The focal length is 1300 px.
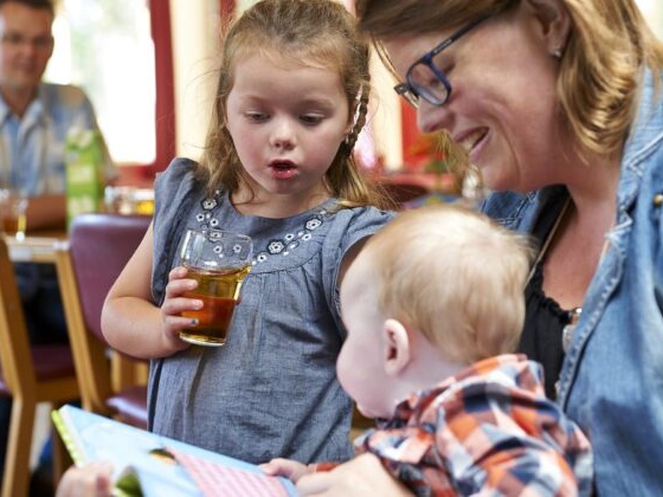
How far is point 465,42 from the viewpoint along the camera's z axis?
1447 mm

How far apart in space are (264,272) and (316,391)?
0.18 meters

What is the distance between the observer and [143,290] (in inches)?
77.1

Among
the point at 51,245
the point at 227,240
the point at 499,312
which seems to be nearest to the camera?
the point at 499,312

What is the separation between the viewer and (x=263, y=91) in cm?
178

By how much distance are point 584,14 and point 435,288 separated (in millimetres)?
373

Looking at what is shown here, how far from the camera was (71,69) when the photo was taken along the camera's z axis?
9.66 meters

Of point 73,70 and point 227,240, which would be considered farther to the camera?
point 73,70

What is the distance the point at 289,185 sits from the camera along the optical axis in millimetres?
1799

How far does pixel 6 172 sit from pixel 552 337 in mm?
3580

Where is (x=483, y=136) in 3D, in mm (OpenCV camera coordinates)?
(175, -128, 1494)

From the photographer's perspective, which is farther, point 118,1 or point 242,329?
point 118,1

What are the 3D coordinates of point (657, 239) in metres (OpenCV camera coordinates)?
(0.34, -0.01, 1.33)

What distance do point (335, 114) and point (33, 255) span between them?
222 cm

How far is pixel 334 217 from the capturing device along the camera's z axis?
1.85m

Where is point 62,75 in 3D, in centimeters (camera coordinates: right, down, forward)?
(-196, -126, 955)

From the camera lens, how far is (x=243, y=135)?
1.79 m

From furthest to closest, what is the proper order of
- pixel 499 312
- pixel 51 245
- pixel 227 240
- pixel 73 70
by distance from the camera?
1. pixel 73 70
2. pixel 51 245
3. pixel 227 240
4. pixel 499 312

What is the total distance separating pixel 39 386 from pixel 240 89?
2299mm

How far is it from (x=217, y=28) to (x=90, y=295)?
151 centimetres

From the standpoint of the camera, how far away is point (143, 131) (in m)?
9.92

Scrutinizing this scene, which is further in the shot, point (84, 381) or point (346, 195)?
point (84, 381)

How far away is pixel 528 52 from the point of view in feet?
4.76
